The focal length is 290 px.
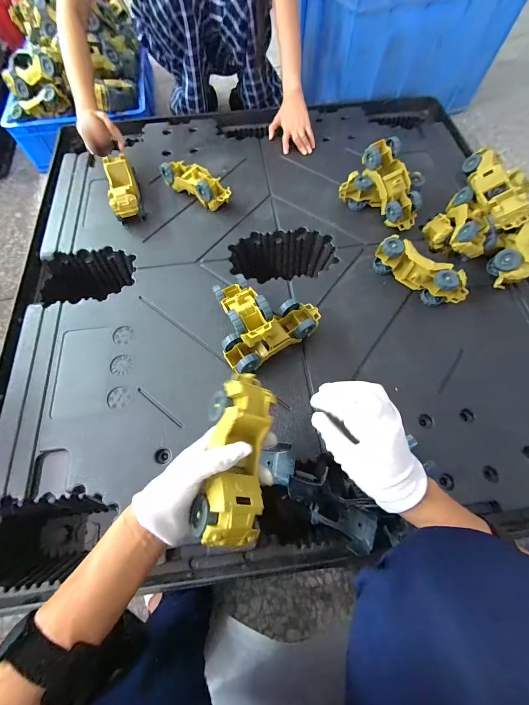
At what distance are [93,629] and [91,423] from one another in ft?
0.960

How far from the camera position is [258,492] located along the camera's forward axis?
0.979 ft

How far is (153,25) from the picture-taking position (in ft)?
2.269

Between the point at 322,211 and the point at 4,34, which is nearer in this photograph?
the point at 322,211

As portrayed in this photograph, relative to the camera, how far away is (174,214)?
2.156 ft

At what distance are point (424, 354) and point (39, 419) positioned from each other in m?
0.658

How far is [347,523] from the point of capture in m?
0.441

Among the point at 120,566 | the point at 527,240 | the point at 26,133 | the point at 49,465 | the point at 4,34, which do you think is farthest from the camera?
the point at 4,34

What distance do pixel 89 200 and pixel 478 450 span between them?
36.29 inches

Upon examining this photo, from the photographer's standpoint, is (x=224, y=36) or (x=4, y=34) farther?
(x=4, y=34)

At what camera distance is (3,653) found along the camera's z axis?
21.3cm

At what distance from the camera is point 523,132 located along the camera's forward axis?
0.862 metres

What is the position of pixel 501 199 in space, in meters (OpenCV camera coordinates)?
(0.423, -0.274, 0.515)

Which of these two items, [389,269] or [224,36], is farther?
[224,36]

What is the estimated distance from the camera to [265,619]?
0.469 metres

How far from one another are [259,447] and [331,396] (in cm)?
9.9

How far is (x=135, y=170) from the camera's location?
0.707m

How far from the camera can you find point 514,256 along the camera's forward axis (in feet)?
1.657

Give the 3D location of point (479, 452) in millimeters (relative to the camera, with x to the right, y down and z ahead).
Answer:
(336, 156, 450)

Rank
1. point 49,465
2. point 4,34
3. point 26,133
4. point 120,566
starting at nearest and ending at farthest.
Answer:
point 120,566 → point 49,465 → point 26,133 → point 4,34

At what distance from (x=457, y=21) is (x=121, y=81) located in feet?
3.005

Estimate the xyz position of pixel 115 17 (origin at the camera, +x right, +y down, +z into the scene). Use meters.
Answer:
(-0.472, -1.058, 0.911)

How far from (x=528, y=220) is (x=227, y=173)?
61.7cm
